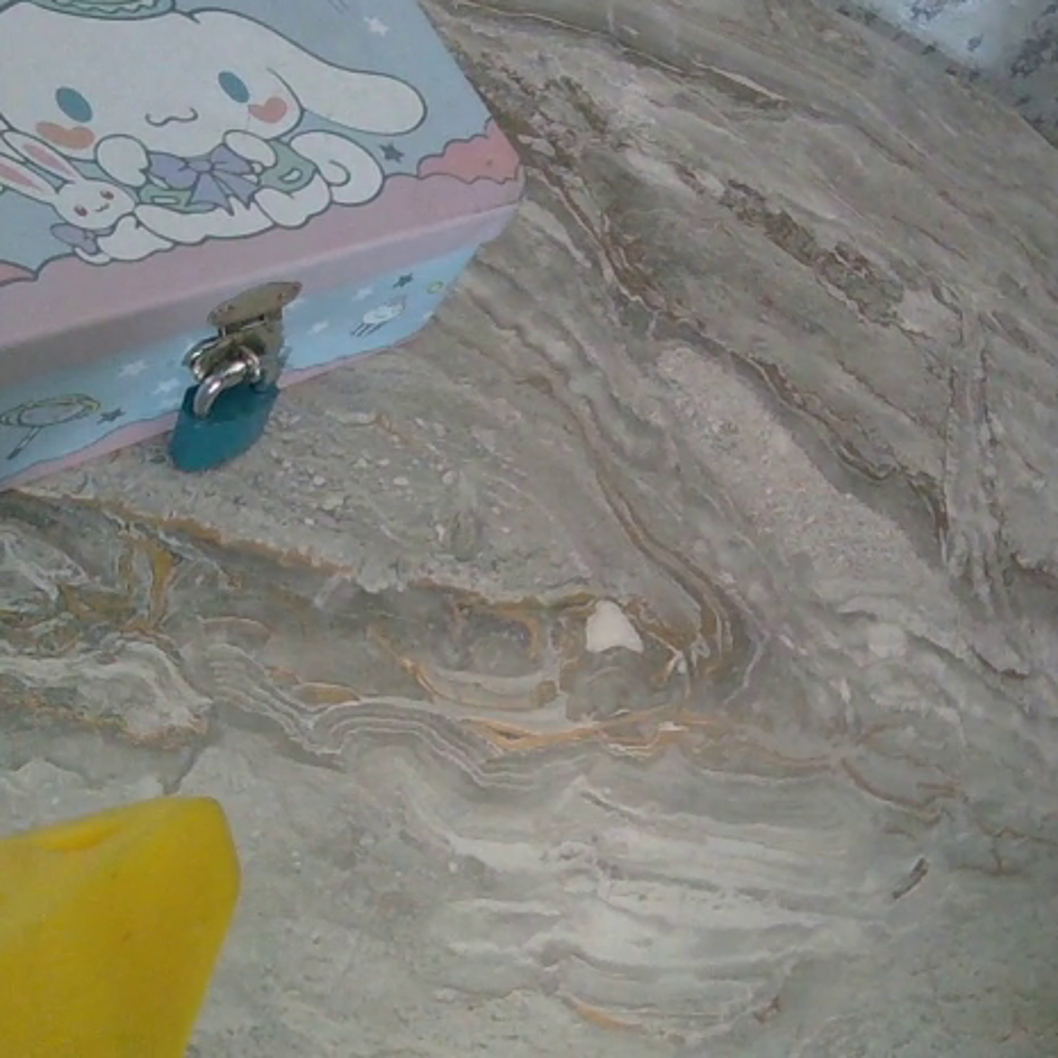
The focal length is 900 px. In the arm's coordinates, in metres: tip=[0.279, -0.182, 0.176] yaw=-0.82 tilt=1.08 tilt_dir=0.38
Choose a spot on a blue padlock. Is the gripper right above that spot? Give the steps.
Blue padlock: at (219, 415)
Spot straight below the gripper: (287, 937)
Gap right in the image ~ -0.047 m
Gap up in the image ~ 0.115 m
Image right, in the arm's axes = (cos(yaw), sin(yaw)) = (cos(-0.82), sin(-0.82)) = (0.682, -0.731)
Image up, in the arm's axes = (-sin(yaw), cos(yaw)) = (0.731, 0.682)
Move = gap right * image right + gap up * image up = -0.047 * (0.682, -0.731) + 0.115 * (0.731, 0.682) = (0.052, 0.113) m
Target = tip + move = (0.279, -0.182) + (0.052, 0.113) = (0.331, -0.069) m
Distance to move = sqrt(0.052**2 + 0.113**2) = 0.124 m
Lined up (within 0.02 m)? 0.124 >= 0.02, so no
